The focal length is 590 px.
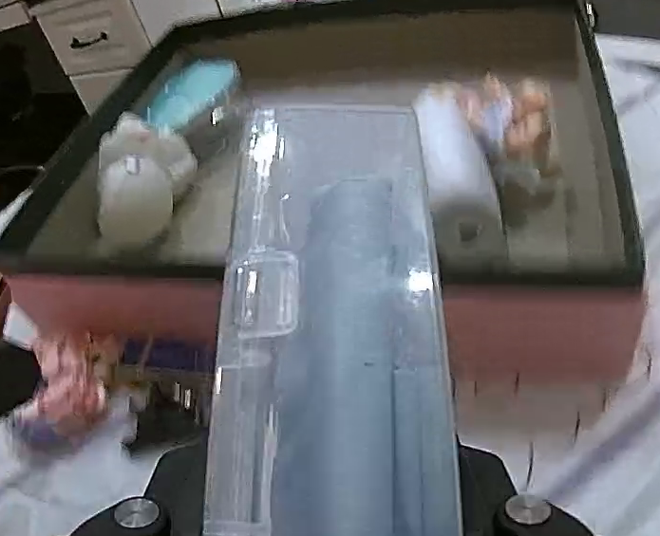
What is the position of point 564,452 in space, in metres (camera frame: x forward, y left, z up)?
(0.183, -0.081, -0.064)

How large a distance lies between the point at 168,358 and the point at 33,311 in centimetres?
8.7

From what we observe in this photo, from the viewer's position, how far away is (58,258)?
0.23 metres

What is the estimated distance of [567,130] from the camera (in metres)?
0.30

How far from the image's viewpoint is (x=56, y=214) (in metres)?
0.29

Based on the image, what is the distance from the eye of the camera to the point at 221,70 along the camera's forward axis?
1.152ft

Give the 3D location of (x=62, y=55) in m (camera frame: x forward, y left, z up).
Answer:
(1.186, 0.616, 0.487)

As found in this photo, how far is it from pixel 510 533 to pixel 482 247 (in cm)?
16.0

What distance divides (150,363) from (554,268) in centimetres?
16.7

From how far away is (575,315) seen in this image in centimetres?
17.7

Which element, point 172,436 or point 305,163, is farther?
point 172,436

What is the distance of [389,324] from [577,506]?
12.8 centimetres

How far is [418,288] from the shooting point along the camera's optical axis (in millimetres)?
93

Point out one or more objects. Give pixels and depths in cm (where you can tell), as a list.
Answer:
- clear plastic case [338,367]
- paper roll [462,177]: 21.8 cm
- dark-rimmed tray [609,139]: 21.2 cm

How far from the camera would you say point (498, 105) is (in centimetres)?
25.4

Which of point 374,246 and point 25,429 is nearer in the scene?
point 374,246

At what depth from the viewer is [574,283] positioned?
168 millimetres

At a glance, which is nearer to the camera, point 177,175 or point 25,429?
point 25,429
